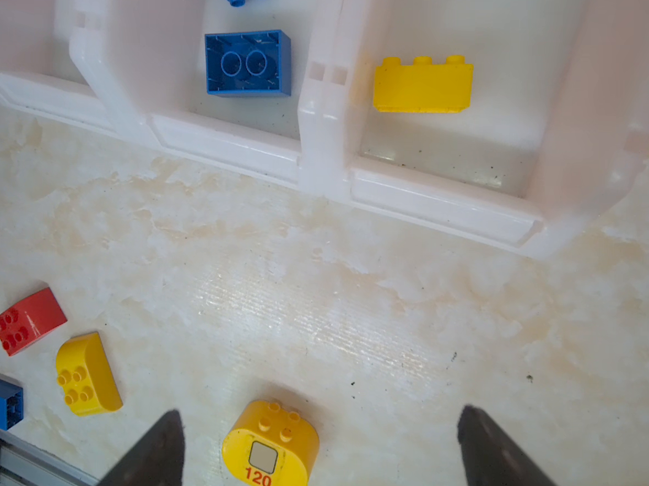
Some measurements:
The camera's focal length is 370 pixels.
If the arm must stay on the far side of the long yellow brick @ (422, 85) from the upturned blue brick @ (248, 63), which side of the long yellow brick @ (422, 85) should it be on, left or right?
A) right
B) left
A
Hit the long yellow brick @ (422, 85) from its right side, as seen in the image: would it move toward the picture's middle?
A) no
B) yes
B
